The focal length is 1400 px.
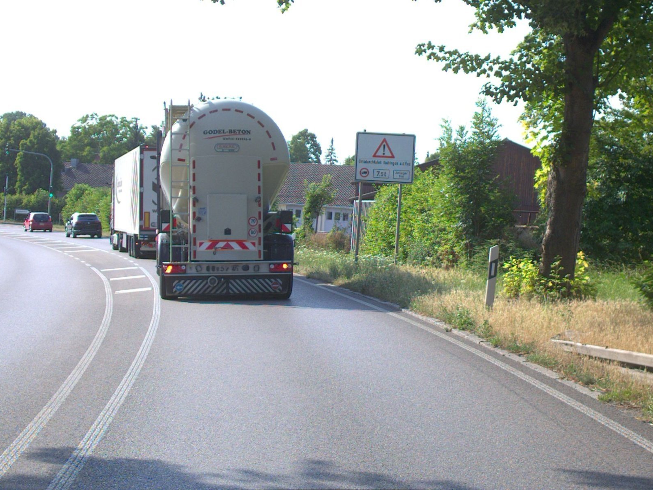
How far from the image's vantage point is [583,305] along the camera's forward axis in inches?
764

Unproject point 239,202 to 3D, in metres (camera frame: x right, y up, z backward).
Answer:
(-1.60, 0.77, -25.79)

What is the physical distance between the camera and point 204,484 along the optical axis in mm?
8153

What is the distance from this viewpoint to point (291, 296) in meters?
26.3

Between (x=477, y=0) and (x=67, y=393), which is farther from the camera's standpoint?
(x=477, y=0)

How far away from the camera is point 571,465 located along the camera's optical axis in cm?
900

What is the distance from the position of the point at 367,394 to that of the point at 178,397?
1715 mm

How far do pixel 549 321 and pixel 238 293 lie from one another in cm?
973

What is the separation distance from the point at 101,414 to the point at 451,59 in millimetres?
10837

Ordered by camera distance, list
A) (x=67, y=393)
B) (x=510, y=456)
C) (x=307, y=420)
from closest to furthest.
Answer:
1. (x=510, y=456)
2. (x=307, y=420)
3. (x=67, y=393)

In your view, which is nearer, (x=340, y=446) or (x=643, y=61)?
(x=340, y=446)

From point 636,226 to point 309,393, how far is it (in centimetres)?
2135

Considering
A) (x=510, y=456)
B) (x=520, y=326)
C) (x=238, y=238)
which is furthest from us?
(x=238, y=238)

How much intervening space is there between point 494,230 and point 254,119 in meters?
11.5

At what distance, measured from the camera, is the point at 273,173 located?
26052 mm

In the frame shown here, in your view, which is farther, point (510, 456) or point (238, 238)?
point (238, 238)

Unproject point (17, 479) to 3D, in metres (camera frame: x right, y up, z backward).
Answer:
(-1.82, -1.37, -8.24)

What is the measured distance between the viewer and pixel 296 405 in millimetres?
11525

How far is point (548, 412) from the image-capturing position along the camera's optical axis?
1143 centimetres

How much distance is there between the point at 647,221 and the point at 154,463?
25223 mm

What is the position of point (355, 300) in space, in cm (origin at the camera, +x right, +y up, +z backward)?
(54, -103, -2609)

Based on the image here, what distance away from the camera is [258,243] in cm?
2581

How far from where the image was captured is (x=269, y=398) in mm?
11940
